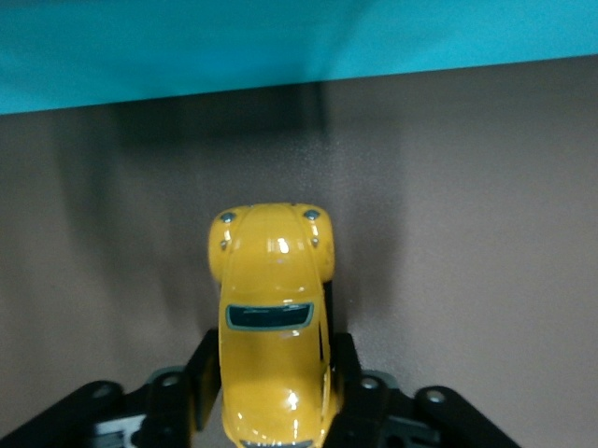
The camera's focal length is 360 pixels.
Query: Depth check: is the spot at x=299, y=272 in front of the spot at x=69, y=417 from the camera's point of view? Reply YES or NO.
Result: NO
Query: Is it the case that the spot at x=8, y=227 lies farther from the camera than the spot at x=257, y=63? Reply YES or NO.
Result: YES
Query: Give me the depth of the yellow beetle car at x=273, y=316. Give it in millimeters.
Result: 128 millimetres
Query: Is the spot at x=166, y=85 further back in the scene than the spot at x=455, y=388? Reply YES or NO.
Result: NO
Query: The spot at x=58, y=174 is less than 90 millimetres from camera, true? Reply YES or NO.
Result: NO
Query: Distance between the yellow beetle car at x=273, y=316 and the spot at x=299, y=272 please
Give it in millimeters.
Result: 18 millimetres
